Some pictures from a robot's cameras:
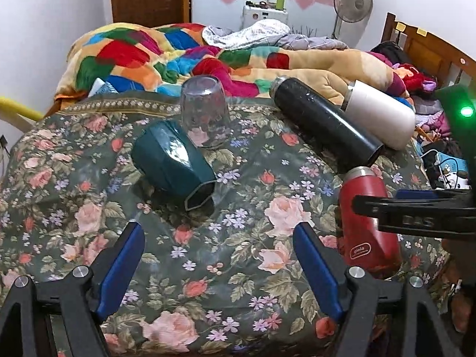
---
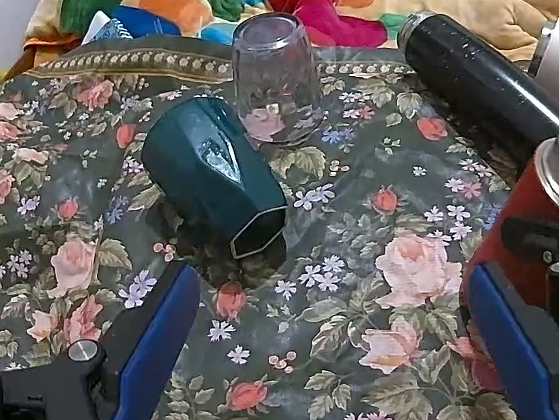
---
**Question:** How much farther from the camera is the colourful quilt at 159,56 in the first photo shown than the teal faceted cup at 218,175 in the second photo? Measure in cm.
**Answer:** 49.4

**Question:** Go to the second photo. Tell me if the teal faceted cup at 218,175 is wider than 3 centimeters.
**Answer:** yes

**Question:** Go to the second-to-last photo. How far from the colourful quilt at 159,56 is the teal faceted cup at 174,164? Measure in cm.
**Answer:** 64.7

